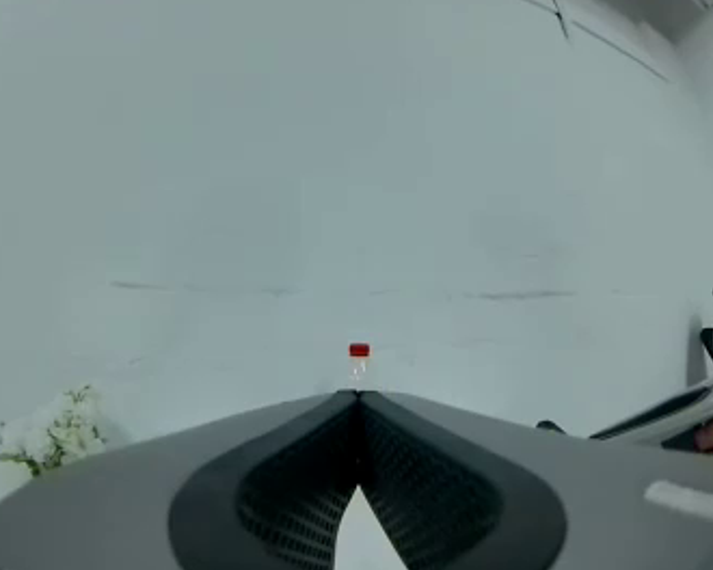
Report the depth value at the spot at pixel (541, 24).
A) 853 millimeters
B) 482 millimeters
A)
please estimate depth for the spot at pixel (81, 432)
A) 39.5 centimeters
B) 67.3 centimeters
A)
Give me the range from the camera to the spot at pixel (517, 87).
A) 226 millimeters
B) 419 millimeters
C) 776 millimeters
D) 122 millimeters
C)
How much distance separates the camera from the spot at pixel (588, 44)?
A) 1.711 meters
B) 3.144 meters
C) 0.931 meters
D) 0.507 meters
C)
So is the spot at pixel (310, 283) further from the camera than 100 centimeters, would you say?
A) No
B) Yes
A)
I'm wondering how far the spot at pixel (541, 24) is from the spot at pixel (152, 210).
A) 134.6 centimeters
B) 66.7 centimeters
A)
